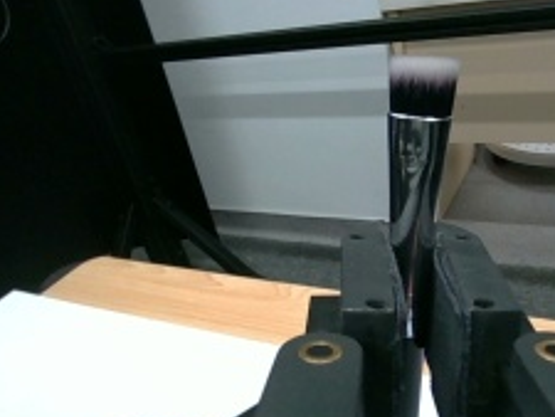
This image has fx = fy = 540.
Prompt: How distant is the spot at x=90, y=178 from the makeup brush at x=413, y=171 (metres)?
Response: The distance separating the makeup brush at x=413, y=171 and the spot at x=90, y=178 is roughly 1.62 m.

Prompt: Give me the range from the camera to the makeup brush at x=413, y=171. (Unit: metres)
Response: The camera sees the makeup brush at x=413, y=171 at a depth of 0.09 m.

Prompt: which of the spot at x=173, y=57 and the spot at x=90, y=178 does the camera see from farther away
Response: Of the spot at x=173, y=57 and the spot at x=90, y=178, the more distant from the viewpoint is the spot at x=90, y=178.

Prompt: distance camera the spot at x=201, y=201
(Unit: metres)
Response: From where the picture was taken, the spot at x=201, y=201 is about 1.66 m away.

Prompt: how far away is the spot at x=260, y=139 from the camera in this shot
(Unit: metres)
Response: From where the picture was taken, the spot at x=260, y=139 is about 1.69 m away.

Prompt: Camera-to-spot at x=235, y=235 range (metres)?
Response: The estimated depth of the spot at x=235, y=235 from the camera is 1.93 m.

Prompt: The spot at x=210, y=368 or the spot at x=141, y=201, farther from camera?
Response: Comparing how far the spot at x=210, y=368 and the spot at x=141, y=201 are from the camera, the farther is the spot at x=141, y=201.

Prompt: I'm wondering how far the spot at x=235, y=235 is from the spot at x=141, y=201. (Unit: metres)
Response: The segment joining the spot at x=141, y=201 and the spot at x=235, y=235 has a length of 0.40 m.

